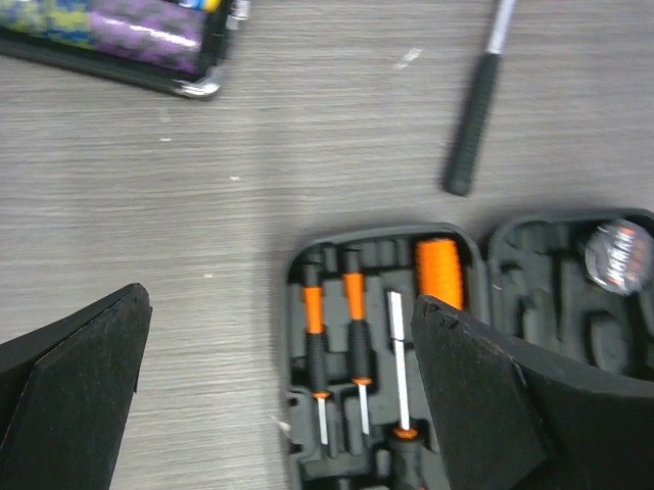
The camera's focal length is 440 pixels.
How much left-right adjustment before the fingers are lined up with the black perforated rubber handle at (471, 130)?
Right 5.5 inches.

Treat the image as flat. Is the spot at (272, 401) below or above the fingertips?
Below.

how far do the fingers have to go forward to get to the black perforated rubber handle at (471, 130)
7.6 inches.

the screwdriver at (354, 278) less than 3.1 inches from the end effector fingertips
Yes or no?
No.

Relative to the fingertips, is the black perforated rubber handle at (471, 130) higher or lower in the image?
Higher.

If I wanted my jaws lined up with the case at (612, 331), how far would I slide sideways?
Right 9.8 inches.

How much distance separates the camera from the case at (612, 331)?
13.1 inches.

